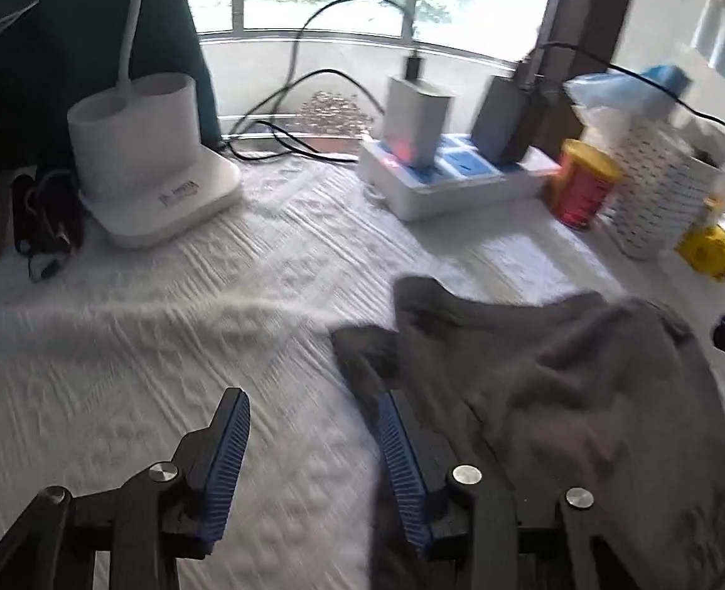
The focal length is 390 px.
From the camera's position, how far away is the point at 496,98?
0.25 m

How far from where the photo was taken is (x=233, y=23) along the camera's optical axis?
1278 mm

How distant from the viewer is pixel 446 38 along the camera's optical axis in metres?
1.52

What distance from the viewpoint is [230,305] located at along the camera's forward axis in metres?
0.18

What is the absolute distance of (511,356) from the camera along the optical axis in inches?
6.97

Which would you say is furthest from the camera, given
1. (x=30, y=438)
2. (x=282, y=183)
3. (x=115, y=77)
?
(x=282, y=183)

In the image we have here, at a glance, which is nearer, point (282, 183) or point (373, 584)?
point (373, 584)

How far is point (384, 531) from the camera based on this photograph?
0.13 m

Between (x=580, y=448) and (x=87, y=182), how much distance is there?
307 millimetres

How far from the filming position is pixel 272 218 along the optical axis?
234 millimetres

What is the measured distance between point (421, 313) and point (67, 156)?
0.827 feet

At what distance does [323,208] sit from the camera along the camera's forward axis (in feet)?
0.82

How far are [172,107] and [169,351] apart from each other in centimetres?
15.0

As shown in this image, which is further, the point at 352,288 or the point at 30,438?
the point at 352,288

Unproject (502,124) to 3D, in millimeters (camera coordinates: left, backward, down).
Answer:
(-109, -258, -127)

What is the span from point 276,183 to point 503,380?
0.20 m

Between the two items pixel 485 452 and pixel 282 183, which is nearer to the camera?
pixel 485 452

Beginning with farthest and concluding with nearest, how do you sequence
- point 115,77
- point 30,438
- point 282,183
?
1. point 282,183
2. point 115,77
3. point 30,438

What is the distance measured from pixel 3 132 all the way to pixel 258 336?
0.815 ft

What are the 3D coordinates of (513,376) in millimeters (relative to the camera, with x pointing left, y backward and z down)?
(-71, -167, 37)

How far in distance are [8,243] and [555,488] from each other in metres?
0.34

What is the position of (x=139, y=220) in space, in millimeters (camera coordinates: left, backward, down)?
(130, -196, -45)

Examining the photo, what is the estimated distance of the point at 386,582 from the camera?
4.46 inches
